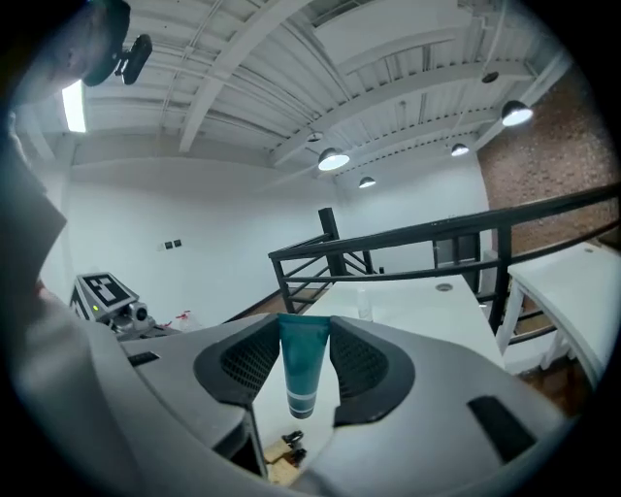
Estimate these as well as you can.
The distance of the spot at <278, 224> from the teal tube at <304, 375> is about 3.06 m.
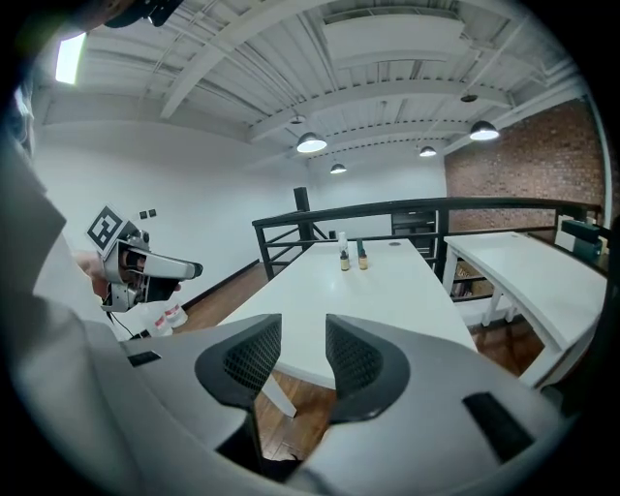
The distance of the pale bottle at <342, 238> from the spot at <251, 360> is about 0.55 m.
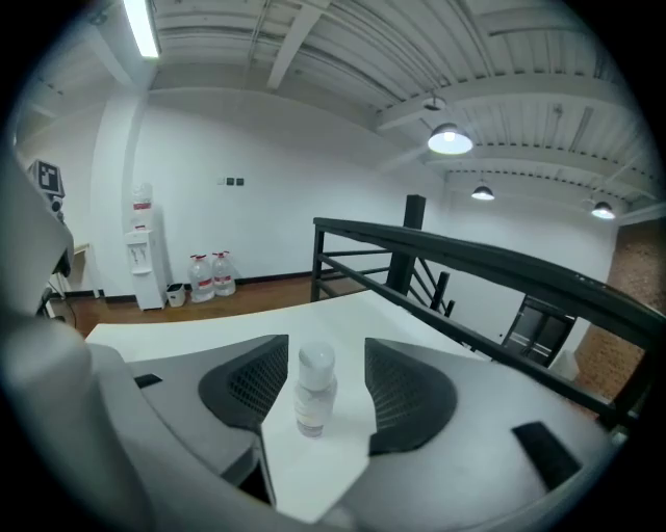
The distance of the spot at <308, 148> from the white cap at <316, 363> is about 2.57 m.
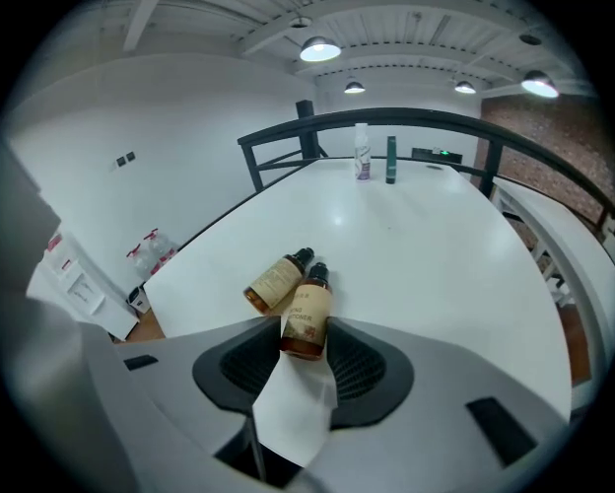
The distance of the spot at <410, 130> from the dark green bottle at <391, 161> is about 5.61 m.
